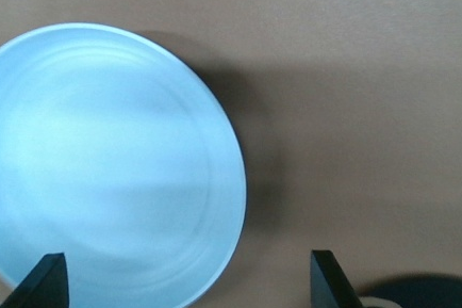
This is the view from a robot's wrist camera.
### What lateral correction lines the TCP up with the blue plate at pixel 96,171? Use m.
0.070 meters left.

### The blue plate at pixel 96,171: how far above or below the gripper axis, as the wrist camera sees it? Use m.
Roughly 0.004 meters up.

